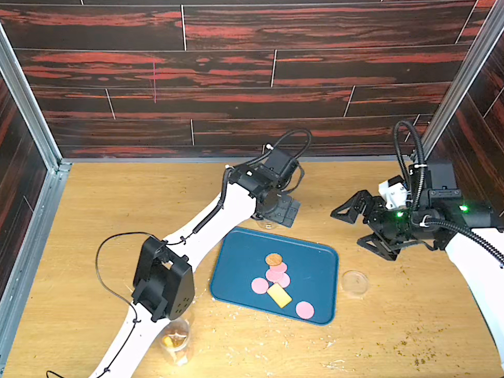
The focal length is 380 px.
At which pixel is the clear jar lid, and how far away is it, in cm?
(355, 284), 95.6 cm
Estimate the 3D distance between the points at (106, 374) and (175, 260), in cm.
23.4
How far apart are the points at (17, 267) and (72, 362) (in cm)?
35.4
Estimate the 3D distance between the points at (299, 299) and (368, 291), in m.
0.175
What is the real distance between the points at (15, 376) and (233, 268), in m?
0.540
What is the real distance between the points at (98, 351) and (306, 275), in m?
0.525
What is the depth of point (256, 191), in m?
0.684
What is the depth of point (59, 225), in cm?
107.5
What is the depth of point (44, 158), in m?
1.214
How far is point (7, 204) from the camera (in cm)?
99.7
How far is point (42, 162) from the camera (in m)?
1.223
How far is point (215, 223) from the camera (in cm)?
63.7
